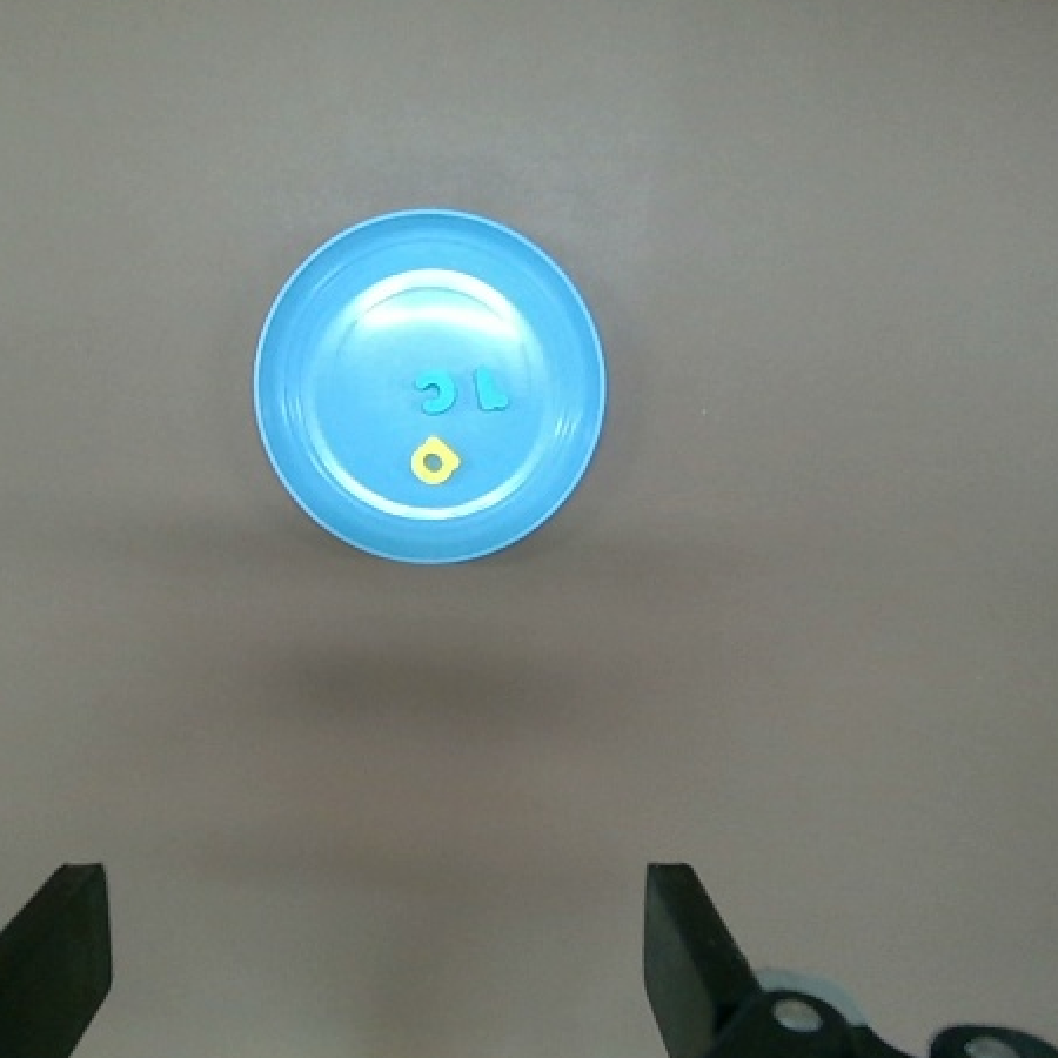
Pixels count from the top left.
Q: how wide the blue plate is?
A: That'd be about 19.6 centimetres.
